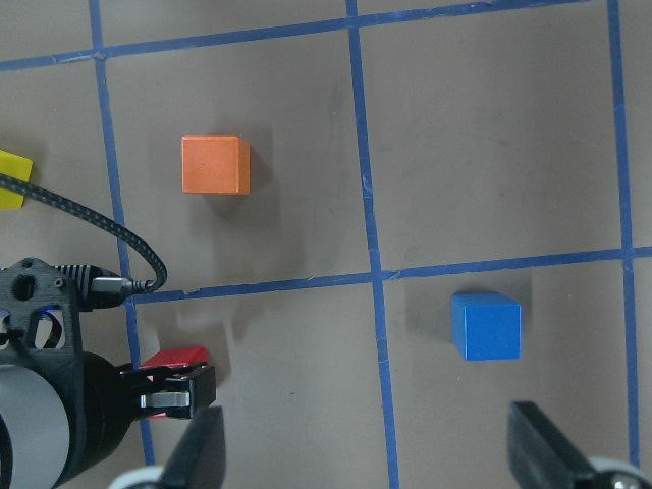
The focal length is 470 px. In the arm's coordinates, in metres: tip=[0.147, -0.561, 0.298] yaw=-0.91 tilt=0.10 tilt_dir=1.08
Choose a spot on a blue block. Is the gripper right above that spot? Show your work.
Blue block: at (485, 318)
Where the gripper would land: (354, 297)
Offset right in the image: about 0.111 m
Offset up in the image: about -0.013 m
Image right, in the arm's axes = (cos(yaw), sin(yaw)) = (cos(-0.91), sin(-0.91)) = (0.614, -0.790)
Image up, in the arm's axes = (-sin(yaw), cos(yaw)) = (0.790, 0.614)
Move = offset right * image right + offset up * image up = 0.111 * (0.614, -0.790) + (-0.013) * (0.790, 0.614) = (0.058, -0.096) m
Goal = tip + move = (0.147, -0.561) + (0.058, -0.096) = (0.205, -0.657) m
Distance to move = sqrt(0.058^2 + (-0.096)^2) = 0.112 m
Lined up (within 0.02 m)? 0.112 >= 0.02, so no
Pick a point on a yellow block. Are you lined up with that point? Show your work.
Yellow block: at (14, 165)
Where the gripper would land: (354, 297)
Offset right in the image: about -0.310 m
Offset up in the image: about 0.133 m
Image right, in the arm's axes = (cos(yaw), sin(yaw)) = (cos(-0.91), sin(-0.91)) = (0.614, -0.790)
Image up, in the arm's axes = (-sin(yaw), cos(yaw)) = (0.790, 0.614)
Move = offset right * image right + offset up * image up = -0.310 * (0.614, -0.790) + 0.133 * (0.790, 0.614) = (-0.085, 0.327) m
Goal = tip + move = (0.147, -0.561) + (-0.085, 0.327) = (0.062, -0.234) m
Distance to move = sqrt((-0.085)^2 + 0.327^2) = 0.338 m
Lined up (within 0.02 m)? 0.338 >= 0.02, so no
